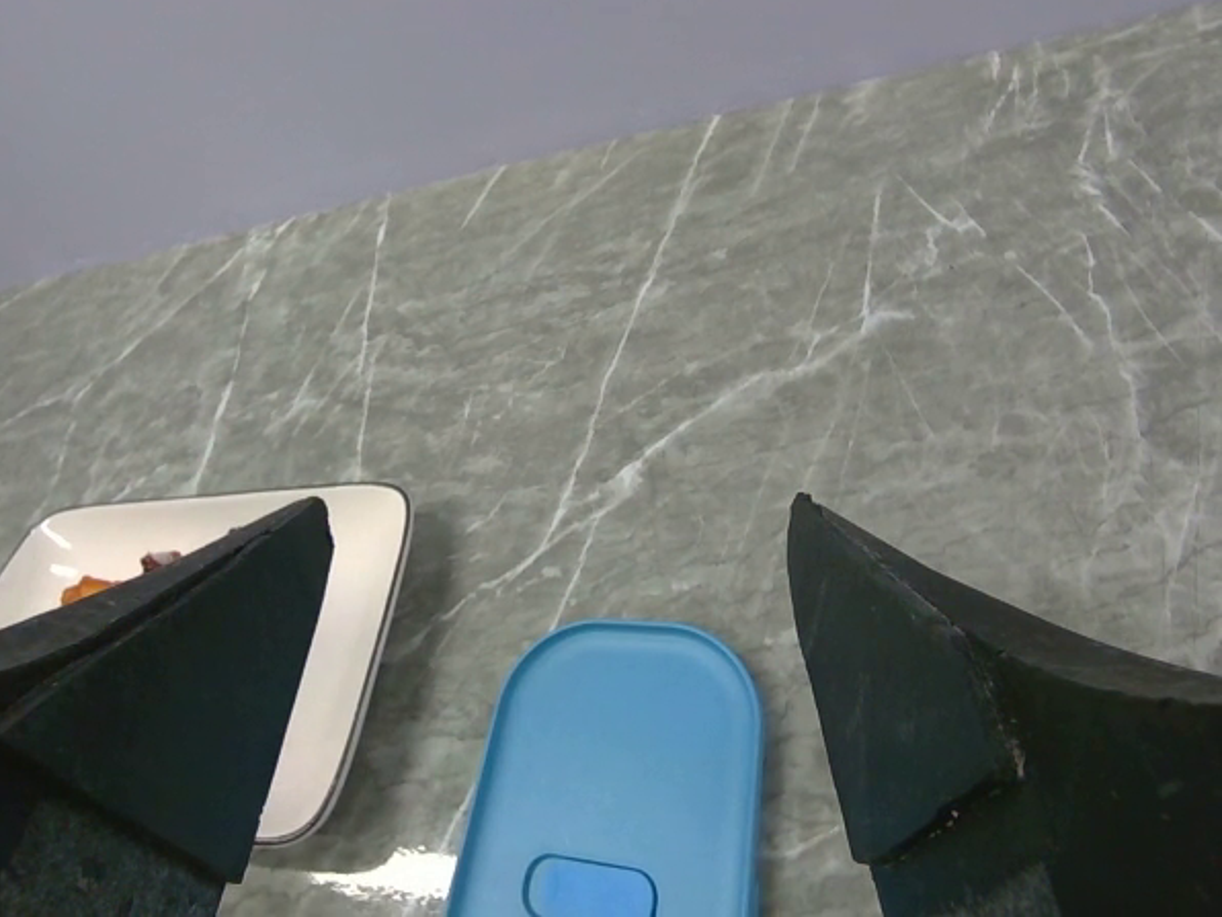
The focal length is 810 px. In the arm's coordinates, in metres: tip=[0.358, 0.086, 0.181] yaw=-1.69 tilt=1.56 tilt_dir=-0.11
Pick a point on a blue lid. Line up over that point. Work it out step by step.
Blue lid: pixel (618, 794)
Where the gripper would land: (738, 771)
Gap right in the picture ≈ -0.043 m
Gap up in the picture ≈ -0.003 m
Picture right, in the arm's axes = (cos(yaw), sin(yaw)) = (cos(-1.69), sin(-1.69)) = (-0.119, -0.993)
Picture up, in the arm's axes = (-sin(yaw), cos(yaw)) = (0.993, -0.119)
Move = gap right * picture right + gap up * picture up = -0.043 * (-0.119, -0.993) + (-0.003) * (0.993, -0.119) = (0.002, 0.043) m
Goal = tip + move = (0.358, 0.086) + (0.002, 0.043) = (0.360, 0.129) m
Length of the move = sqrt(0.002^2 + 0.043^2) = 0.043 m
Lined up before the move (within 0.02 m)? 0.043 >= 0.02, so no
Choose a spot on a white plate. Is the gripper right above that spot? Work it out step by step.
White plate: pixel (80, 542)
Where the gripper would land: (738, 771)
Gap right in the picture ≈ -0.340 m
Gap up in the picture ≈ 0.142 m
Picture right, in the arm's axes = (cos(yaw), sin(yaw)) = (cos(-1.69), sin(-1.69)) = (-0.119, -0.993)
Picture up, in the arm's axes = (-sin(yaw), cos(yaw)) = (0.993, -0.119)
Move = gap right * picture right + gap up * picture up = -0.340 * (-0.119, -0.993) + 0.142 * (0.993, -0.119) = (0.181, 0.321) m
Goal = tip + move = (0.358, 0.086) + (0.181, 0.321) = (0.539, 0.407) m
Length of the move = sqrt(0.181^2 + 0.321^2) = 0.369 m
Lined up (within 0.02 m)? 0.369 >= 0.02, so no
